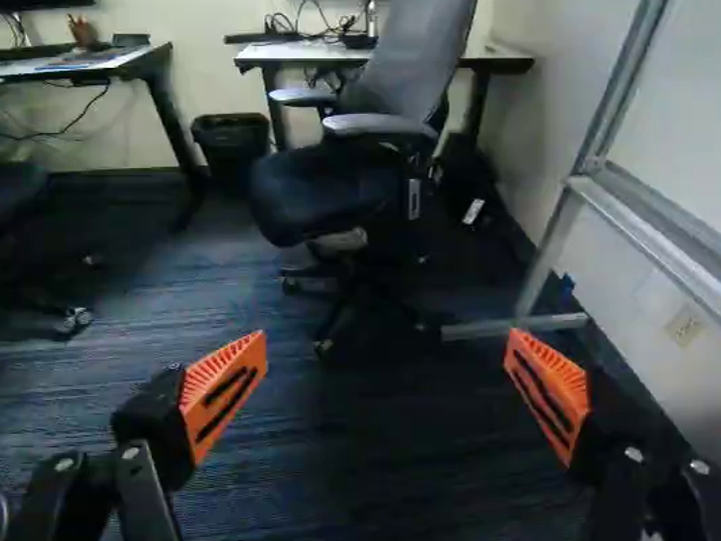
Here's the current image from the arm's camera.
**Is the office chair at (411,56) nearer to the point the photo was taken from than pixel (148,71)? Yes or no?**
Yes

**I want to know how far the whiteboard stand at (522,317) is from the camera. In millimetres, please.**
1042 mm

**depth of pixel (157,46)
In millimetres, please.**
1533 mm

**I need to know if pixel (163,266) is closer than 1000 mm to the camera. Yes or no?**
No

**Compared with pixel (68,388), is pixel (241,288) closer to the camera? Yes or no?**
No

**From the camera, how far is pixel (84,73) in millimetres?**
1167 mm

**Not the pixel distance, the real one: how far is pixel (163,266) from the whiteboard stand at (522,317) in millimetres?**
1500 mm

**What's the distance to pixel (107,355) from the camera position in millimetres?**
1158 mm

